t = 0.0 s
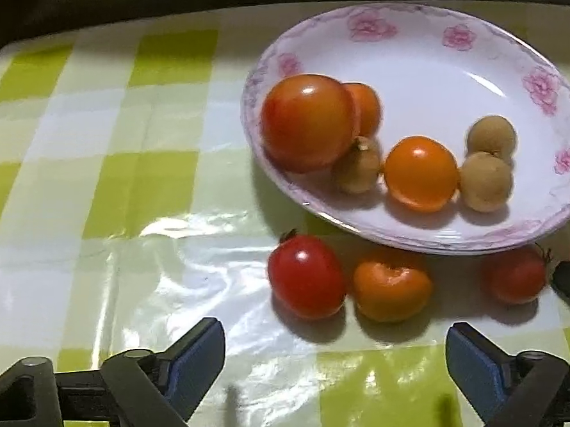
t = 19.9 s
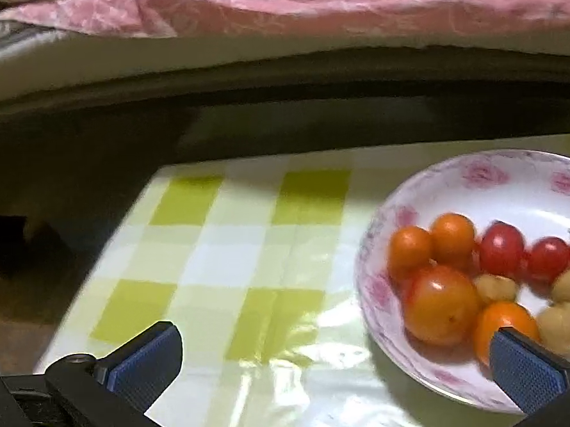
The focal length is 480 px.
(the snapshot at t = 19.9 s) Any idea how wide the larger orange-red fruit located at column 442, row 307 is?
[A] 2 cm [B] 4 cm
B
